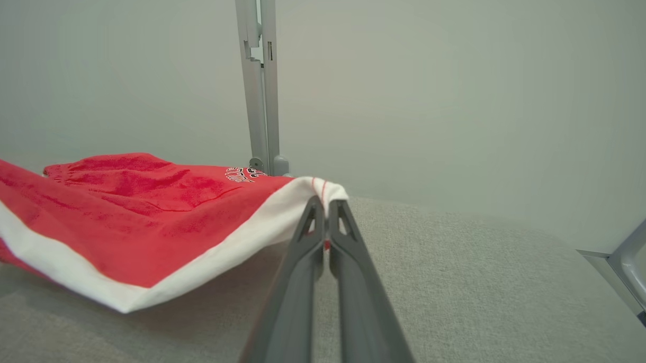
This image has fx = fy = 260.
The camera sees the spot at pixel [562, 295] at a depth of 9.7 inches.
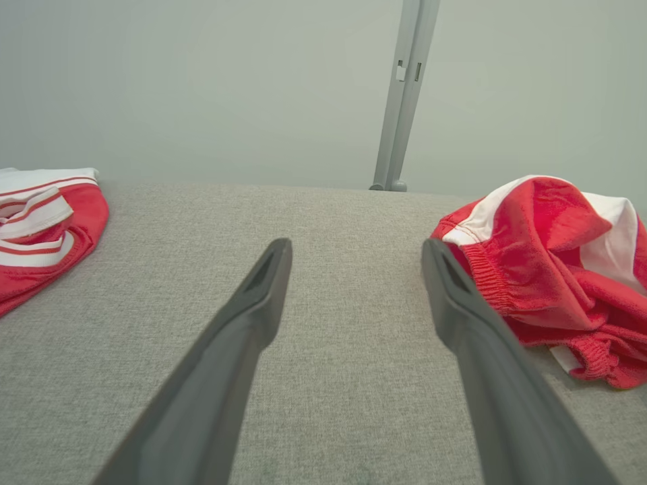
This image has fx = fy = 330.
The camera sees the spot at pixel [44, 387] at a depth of 7.5 inches.
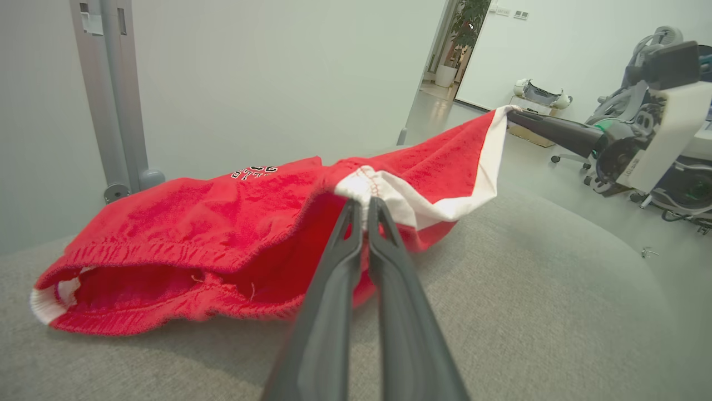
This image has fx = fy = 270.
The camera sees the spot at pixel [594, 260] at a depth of 13.5 inches.
